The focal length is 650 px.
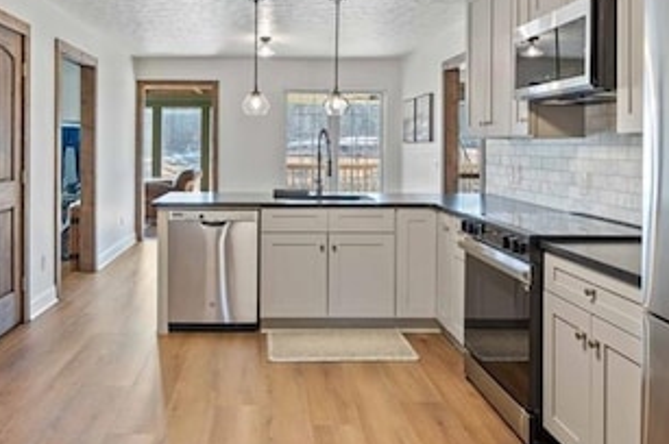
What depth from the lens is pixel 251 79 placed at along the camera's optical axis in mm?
7752

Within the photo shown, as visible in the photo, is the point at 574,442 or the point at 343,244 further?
the point at 343,244

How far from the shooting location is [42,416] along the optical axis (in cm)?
304

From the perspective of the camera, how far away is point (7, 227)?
4.23 meters

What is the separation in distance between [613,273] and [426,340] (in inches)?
89.9

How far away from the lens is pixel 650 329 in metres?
1.90

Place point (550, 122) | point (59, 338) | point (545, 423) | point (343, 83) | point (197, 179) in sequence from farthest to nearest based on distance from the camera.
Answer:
point (197, 179) → point (343, 83) → point (59, 338) → point (550, 122) → point (545, 423)

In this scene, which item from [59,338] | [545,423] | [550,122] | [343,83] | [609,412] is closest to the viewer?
[609,412]

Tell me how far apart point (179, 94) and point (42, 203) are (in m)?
6.20

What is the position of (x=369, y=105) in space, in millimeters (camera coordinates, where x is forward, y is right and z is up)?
(8061, 413, 1462)

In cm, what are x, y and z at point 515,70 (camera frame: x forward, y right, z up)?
(369, 100, 85)

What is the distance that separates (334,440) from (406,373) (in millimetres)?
978

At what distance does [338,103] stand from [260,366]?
2.29 meters

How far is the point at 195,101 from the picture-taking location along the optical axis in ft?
35.9

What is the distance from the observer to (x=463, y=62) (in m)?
5.62

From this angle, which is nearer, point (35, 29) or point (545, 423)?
point (545, 423)

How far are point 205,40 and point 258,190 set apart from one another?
223 centimetres

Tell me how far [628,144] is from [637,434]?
4.98 feet

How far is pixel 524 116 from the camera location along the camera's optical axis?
3700 mm

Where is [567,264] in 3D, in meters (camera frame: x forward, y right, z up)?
(2.65, 0.89, -0.15)

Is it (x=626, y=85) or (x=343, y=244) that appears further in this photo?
(x=343, y=244)

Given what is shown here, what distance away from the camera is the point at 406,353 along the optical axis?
13.6ft

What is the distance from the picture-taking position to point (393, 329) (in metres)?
4.65
